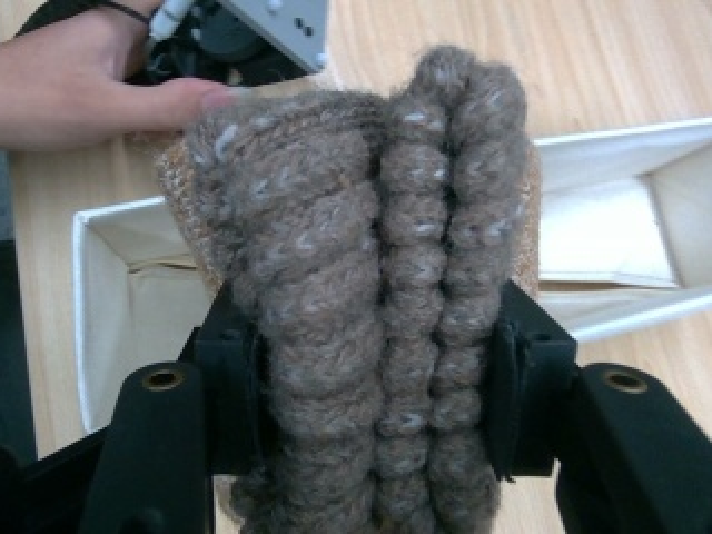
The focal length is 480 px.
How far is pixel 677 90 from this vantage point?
1.401ft

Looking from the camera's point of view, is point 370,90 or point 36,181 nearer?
point 36,181

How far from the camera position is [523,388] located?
7.7 cm

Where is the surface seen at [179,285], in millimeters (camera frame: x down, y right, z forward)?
(12, -110, 292)

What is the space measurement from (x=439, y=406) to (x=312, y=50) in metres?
0.190

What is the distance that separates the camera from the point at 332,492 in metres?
0.080

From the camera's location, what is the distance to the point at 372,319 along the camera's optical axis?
0.264ft

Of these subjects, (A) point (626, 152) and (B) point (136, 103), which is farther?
(A) point (626, 152)

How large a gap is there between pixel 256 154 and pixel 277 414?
0.042 m

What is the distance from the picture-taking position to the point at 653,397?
6.8 cm

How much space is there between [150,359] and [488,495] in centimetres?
24.2

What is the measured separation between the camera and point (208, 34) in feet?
0.695

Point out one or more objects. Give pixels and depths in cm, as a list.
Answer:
- wooden worktop (570, 54): 40.9 cm
- folded brown knit (372, 254): 8.1 cm
- long white bin (675, 212): 37.0 cm

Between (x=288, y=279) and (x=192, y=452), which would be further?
(x=288, y=279)

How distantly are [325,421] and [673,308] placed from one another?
0.249 m

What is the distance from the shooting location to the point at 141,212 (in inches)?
8.37

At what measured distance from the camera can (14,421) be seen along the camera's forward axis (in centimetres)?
29.8

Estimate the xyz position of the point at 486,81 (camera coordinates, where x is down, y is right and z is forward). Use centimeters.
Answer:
(-3.0, 2.1, 7.9)
